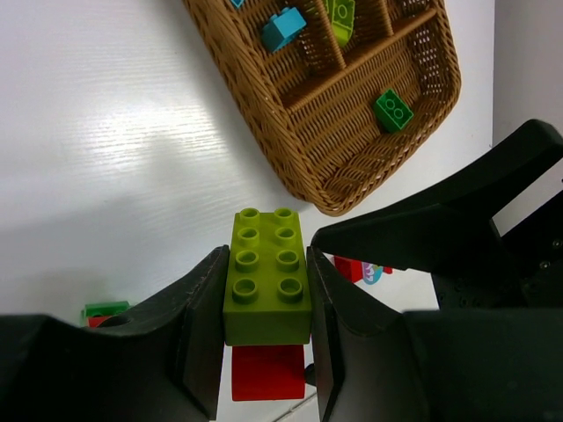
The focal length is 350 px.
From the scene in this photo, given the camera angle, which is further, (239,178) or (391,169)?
(391,169)

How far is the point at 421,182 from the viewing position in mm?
541

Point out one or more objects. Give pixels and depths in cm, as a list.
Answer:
- cyan brick (282, 29): 32.1 cm
- dark green brick (393, 112): 43.7 cm
- tray (290, 132): 31.8 cm
- yellow-green brick (266, 276): 13.1 cm

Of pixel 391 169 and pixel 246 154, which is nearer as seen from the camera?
pixel 246 154

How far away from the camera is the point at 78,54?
0.27 m

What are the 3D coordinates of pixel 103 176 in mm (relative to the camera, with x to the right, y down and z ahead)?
(-152, -29, 287)

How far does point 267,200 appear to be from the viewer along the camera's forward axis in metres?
0.38

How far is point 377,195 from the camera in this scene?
19.15 inches

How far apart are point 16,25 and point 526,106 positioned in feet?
2.49

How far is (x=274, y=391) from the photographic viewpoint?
0.483 feet

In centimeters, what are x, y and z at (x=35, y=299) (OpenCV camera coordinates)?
(-19.8, 7.0, 27.1)

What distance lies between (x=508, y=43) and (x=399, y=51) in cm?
32.5

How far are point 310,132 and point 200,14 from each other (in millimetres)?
165

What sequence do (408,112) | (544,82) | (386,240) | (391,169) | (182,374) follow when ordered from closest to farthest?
(182,374) → (386,240) → (391,169) → (408,112) → (544,82)

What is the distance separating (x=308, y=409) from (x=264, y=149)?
351 millimetres

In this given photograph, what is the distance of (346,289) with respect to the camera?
9.5 cm

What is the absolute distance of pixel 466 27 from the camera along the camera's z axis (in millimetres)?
559

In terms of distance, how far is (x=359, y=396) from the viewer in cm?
6.0
